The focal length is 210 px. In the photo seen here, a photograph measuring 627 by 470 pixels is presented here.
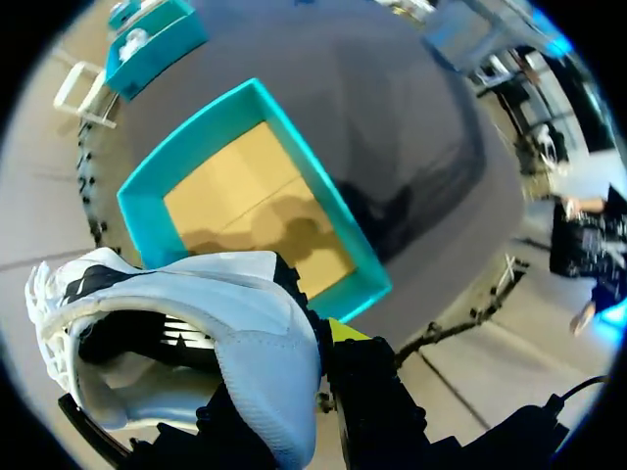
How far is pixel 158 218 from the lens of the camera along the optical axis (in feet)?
1.067

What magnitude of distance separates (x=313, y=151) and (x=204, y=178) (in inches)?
8.95

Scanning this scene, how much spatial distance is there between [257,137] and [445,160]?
43.1cm

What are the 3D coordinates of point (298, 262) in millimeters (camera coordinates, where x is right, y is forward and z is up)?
(-26, 393, -44)

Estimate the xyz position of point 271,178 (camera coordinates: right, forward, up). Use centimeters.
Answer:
(-7.6, 37.7, 11.6)

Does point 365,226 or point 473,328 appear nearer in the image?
point 365,226

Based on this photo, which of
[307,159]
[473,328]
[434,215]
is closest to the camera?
[307,159]

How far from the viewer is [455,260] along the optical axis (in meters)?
0.418

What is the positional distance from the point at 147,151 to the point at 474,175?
2.766ft

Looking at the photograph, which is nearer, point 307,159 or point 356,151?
point 307,159

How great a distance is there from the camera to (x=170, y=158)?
276mm

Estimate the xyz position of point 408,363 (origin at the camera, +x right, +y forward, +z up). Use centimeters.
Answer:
(65.3, 111.6, -84.5)

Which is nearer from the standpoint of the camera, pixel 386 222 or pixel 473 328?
pixel 386 222

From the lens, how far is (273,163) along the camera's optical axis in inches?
14.75

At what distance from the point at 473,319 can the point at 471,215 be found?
147.2 centimetres

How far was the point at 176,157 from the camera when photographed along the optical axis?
0.286m

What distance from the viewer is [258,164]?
1.225 ft

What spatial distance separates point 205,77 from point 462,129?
691 millimetres

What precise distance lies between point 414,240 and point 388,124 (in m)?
0.261

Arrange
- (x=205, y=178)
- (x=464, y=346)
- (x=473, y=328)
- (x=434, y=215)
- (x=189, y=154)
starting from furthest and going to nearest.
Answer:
(x=473, y=328) → (x=464, y=346) → (x=434, y=215) → (x=205, y=178) → (x=189, y=154)

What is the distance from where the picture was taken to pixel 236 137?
0.366 meters

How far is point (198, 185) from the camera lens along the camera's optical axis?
0.370 meters

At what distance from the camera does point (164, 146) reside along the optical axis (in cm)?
23.6
